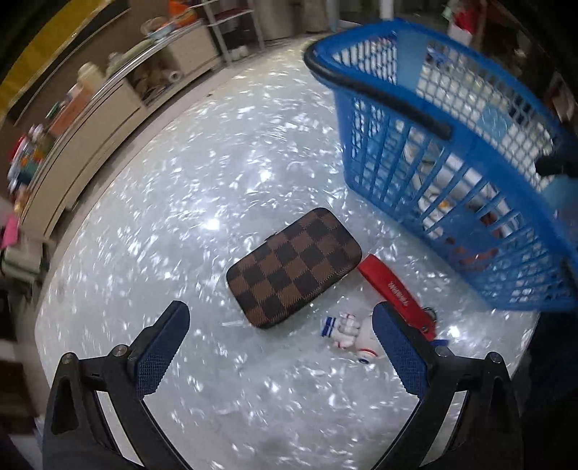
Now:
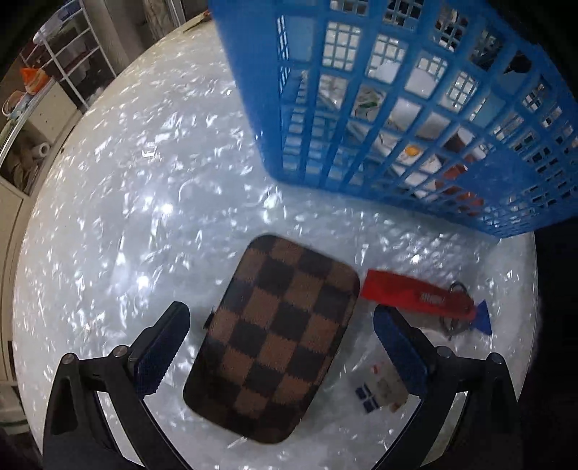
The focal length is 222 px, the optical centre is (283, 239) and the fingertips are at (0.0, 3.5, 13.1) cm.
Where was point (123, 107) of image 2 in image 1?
[268, 88]
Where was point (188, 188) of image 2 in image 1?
[294, 165]
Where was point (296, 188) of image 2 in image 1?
[356, 194]
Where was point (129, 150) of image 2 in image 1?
[264, 123]
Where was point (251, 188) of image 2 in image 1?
[331, 183]
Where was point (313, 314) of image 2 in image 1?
[325, 258]
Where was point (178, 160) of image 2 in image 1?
[295, 146]
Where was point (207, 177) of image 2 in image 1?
[309, 164]
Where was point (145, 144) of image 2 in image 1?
[278, 124]
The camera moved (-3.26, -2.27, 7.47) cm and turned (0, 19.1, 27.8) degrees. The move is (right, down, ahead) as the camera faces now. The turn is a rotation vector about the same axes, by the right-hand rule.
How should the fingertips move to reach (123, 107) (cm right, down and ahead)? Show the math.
Same point in image 1: (268, 88)
Lens distortion: too large to triangulate
Depth ≈ 17.0 cm
Right of the camera ≈ -18.5 cm
Down from the camera ≈ -15.2 cm
From the fingertips = (right, down, depth) - fingertips = (-18.5, -15.2, 17.0) - (0.0, 3.5, 13.1) = (-18.5, -18.7, 3.9) cm
Is that point where the fingertips would close? no
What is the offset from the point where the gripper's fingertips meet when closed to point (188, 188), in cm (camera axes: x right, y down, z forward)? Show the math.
Same point in image 1: (294, 165)
Lens distortion: small
Corrected for the turn = (294, 165) rotated by (0, -19.1, -27.8) degrees = (182, 182)
Parallax in x = 182 - 188 = -6 px, too small to triangulate
Depth ≈ 13.7 cm
Right of the camera ≈ -6.4 cm
Down from the camera ≈ -3.4 cm
From the fingertips = (right, down, depth) - fingertips = (-6.4, -3.4, 13.7) - (0.0, 3.5, 13.1) = (-6.4, -6.9, 0.6) cm
Is that point where the fingertips would close? no
